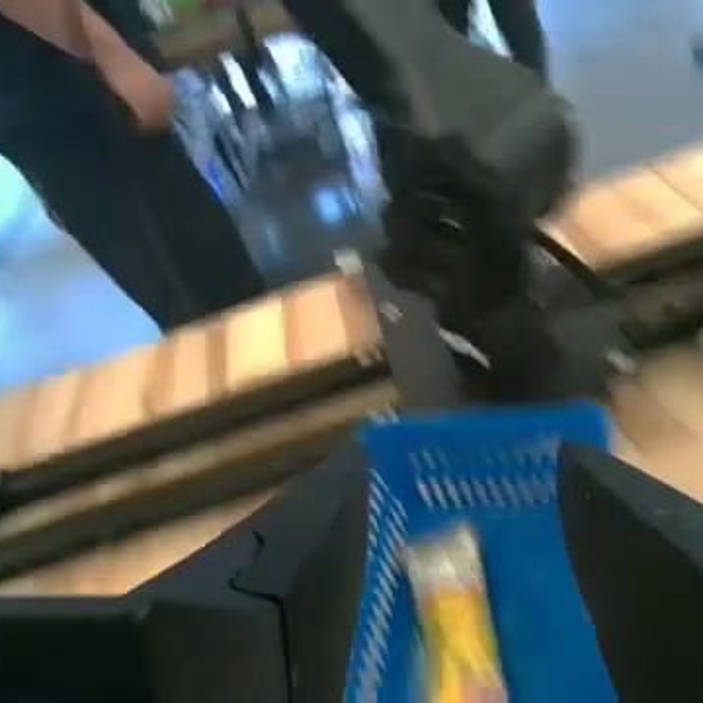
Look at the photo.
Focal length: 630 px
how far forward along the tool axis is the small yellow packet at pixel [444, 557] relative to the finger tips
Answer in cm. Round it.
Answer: The approach depth from the fingertips to the small yellow packet at pixel [444, 557] is about 14cm.
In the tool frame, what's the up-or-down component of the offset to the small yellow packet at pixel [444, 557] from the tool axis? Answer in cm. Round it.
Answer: In the gripper frame, the vertical correction needed to align with the small yellow packet at pixel [444, 557] is 12cm down.
